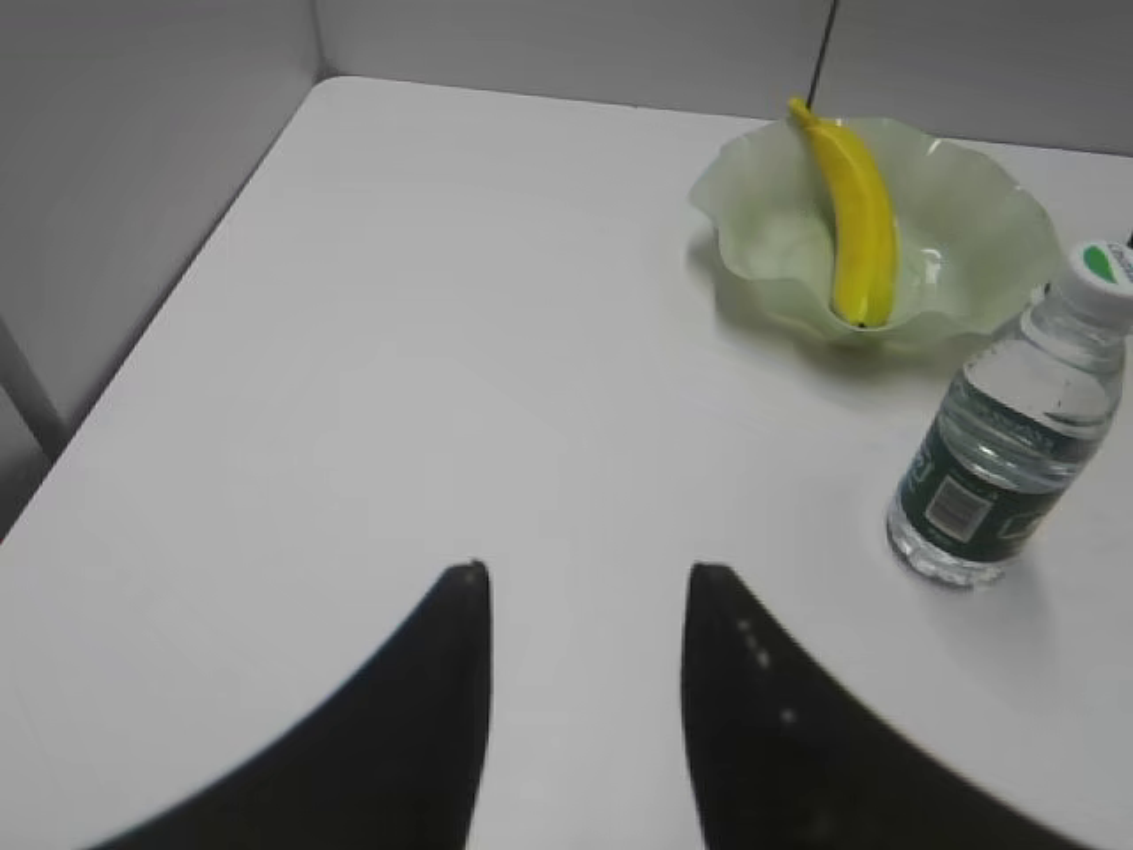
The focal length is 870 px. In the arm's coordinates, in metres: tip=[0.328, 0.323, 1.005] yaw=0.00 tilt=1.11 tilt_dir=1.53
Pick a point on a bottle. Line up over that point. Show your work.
Bottle: at (1011, 445)
Going straight down, the gripper lands: below the image
Gap right in the image ≈ 0.179 m
Gap up in the image ≈ 0.160 m
Image right, in the arm's axes = (cos(yaw), sin(yaw)) = (cos(0.00), sin(0.00)) = (1.000, 0.000)
Image up, in the arm's axes = (-sin(yaw), cos(yaw)) = (0.000, 1.000)
Move = gap right × image right + gap up × image up = 0.179 × (1.000, 0.000) + 0.160 × (0.000, 1.000) = (0.179, 0.160) m
Target = tip + move = (0.328, 0.323) + (0.179, 0.160) = (0.507, 0.483) m
Length of the move = √(0.179² + 0.160²) = 0.240 m
Lined up before moving (within 0.02 m)? 0.240 ≥ 0.02, so no
